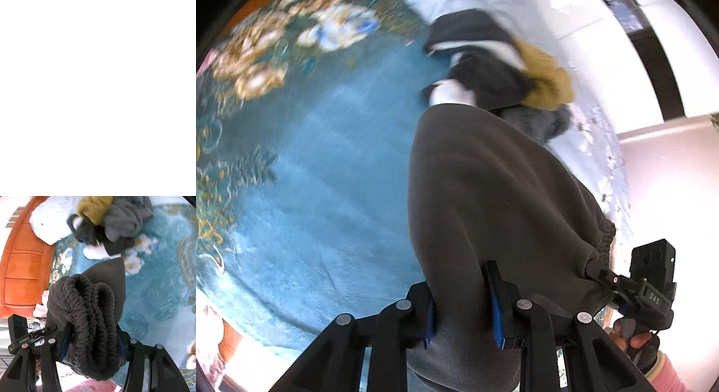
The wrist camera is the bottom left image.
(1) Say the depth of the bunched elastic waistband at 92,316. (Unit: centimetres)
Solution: 9.7 centimetres.
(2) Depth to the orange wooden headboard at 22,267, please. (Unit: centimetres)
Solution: 63.5 centimetres.
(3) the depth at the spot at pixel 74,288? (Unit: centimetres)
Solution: 10.3 centimetres.
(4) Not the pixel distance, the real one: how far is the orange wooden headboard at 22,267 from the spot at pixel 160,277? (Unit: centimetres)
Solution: 99.3 centimetres.
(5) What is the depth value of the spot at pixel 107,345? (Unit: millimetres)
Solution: 90 millimetres.
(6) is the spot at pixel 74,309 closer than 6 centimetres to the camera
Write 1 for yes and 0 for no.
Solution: 0
